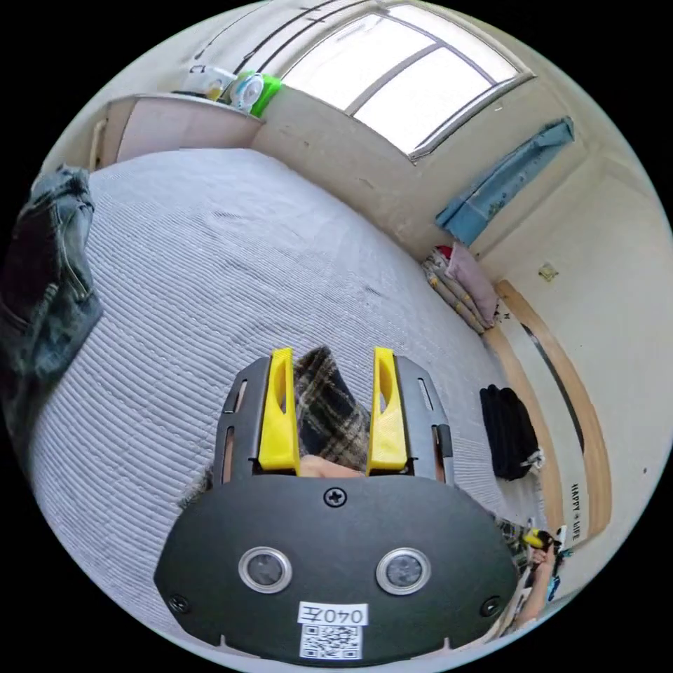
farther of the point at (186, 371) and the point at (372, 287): the point at (372, 287)
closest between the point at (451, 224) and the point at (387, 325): the point at (387, 325)
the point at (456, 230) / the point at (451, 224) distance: 0.065 m
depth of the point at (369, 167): 1.116 m
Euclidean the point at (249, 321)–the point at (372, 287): 0.448 m
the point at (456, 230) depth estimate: 1.264 m
